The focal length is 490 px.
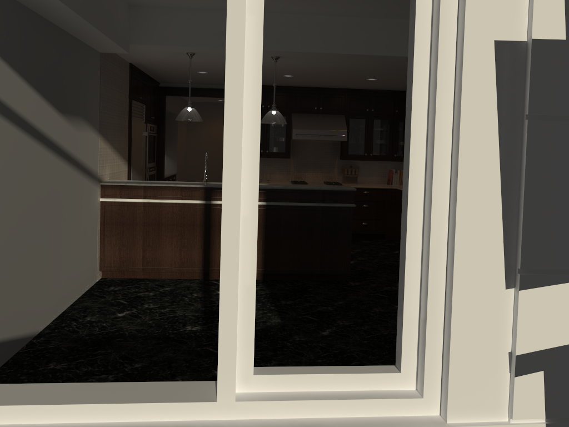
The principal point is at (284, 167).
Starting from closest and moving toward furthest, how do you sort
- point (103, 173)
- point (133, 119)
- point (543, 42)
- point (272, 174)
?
1. point (543, 42)
2. point (103, 173)
3. point (133, 119)
4. point (272, 174)

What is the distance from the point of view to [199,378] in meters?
3.22

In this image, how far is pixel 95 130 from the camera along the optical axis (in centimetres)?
517

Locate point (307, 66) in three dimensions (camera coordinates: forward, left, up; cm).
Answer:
(642, -29, 131)

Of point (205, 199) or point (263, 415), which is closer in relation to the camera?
point (263, 415)

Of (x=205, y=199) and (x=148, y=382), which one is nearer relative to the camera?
(x=148, y=382)

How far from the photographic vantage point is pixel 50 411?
1646mm

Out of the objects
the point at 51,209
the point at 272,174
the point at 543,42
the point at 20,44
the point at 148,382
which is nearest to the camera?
the point at 543,42

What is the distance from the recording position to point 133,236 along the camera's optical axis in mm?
5465

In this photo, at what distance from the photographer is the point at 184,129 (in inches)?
459

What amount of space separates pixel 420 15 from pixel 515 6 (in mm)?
312

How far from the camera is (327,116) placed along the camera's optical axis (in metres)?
8.53

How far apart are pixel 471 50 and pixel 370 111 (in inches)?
277

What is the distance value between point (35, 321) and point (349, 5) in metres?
4.04

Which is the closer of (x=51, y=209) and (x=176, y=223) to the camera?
(x=51, y=209)

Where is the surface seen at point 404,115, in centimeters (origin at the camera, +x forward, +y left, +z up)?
(867, -213, 90)

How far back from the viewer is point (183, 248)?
18.1ft

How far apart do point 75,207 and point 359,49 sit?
3.38 meters

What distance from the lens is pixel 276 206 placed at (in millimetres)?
5551

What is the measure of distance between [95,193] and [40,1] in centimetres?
236

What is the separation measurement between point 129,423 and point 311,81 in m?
6.61

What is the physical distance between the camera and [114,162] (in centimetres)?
594

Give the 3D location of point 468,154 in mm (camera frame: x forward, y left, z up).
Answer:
(1688, -634, 44)
